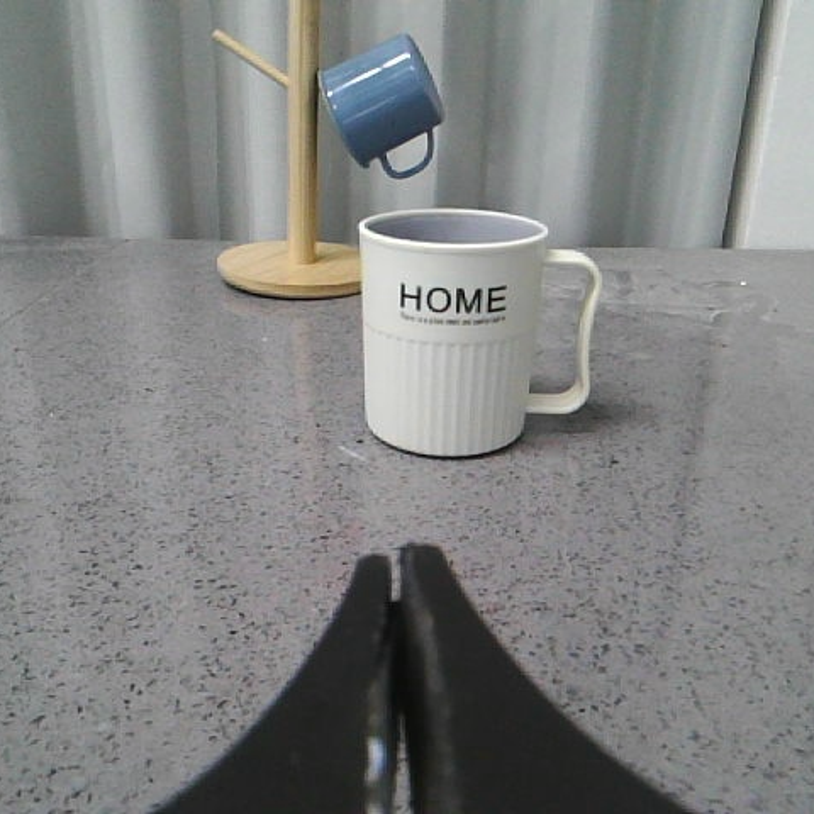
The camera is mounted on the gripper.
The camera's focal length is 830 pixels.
* **the HOME mug est. width:** 10.5 cm
